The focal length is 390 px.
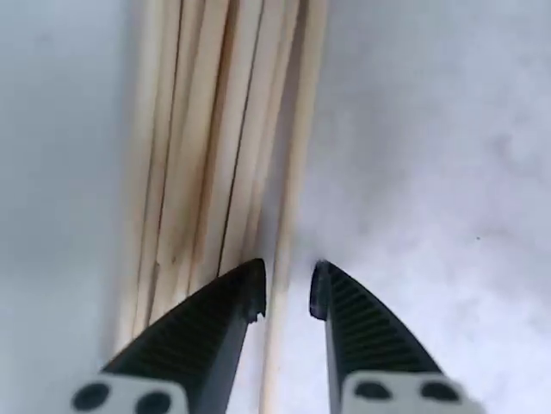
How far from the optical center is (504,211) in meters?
0.126

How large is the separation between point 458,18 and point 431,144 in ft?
0.113

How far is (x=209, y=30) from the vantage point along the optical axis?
105 mm

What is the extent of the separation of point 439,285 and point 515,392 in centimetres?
6.2

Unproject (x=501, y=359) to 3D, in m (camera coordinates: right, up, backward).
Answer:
(0.082, -0.057, -0.147)

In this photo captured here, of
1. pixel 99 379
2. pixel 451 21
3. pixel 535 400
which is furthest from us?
pixel 535 400

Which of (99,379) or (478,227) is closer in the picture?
(99,379)

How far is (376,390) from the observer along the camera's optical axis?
7.6 cm

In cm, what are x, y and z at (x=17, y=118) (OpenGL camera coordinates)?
(-7.6, 2.5, -11.1)

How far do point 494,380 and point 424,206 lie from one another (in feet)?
0.264

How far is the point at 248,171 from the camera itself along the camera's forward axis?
11.9 centimetres

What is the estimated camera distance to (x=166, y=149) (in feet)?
0.383

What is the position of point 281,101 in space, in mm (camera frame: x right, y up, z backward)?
(-1, 31, -115)

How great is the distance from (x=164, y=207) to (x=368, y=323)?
0.228ft

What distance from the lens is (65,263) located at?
0.127 meters

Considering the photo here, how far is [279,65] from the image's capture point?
0.361 feet

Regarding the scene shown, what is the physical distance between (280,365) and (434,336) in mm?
57

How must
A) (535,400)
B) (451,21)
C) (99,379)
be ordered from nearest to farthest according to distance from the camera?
(99,379)
(451,21)
(535,400)

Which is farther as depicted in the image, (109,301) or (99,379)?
(109,301)

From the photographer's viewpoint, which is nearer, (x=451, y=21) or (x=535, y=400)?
(x=451, y=21)

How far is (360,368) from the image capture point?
0.084 meters

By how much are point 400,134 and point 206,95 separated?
58 mm

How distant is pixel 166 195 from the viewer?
0.394 feet
